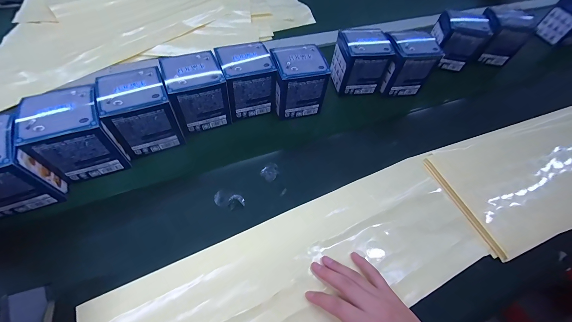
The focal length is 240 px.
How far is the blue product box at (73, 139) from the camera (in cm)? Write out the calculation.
Edges: (20, 102), (130, 166)
Actual size ≈ 17.2 cm
Apparent size = √((130 − 20)² + (166 − 102)²) = 127 px
Distance from the camera = focal length × actual size ÷ apparent size = 240 × 17.2 ÷ 127 = 32.5 cm
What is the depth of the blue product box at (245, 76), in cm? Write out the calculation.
Edges: (241, 44), (261, 114)
Actual size ≈ 12.4 cm
Apparent size = √((261 − 241)² + (114 − 44)²) = 73 px
Distance from the camera = focal length × actual size ÷ apparent size = 240 × 12.4 ÷ 73 = 40.8 cm
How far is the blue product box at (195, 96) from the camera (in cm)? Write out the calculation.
Edges: (189, 54), (202, 130)
Actual size ≈ 12.4 cm
Apparent size = √((202 − 189)² + (130 − 54)²) = 77 px
Distance from the camera = focal length × actual size ÷ apparent size = 240 × 12.4 ÷ 77 = 38.6 cm
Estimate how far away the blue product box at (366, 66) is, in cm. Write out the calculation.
Edges: (362, 29), (362, 94)
Actual size ≈ 12.3 cm
Apparent size = 94 − 29 = 65 px
Distance from the camera = focal length × actual size ÷ apparent size = 240 × 12.3 ÷ 65 = 45.4 cm
